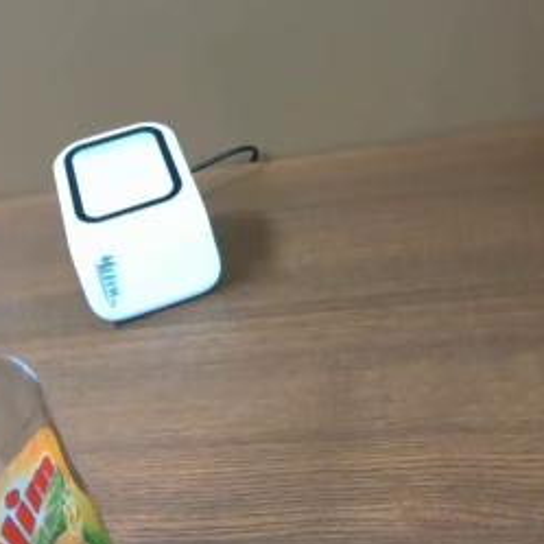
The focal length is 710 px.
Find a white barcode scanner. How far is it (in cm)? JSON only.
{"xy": [140, 237], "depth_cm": 44.7}
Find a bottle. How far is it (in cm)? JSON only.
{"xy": [14, 518], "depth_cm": 20.7}
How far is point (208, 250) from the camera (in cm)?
46.3
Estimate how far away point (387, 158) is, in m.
0.60
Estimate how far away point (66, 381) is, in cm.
41.9
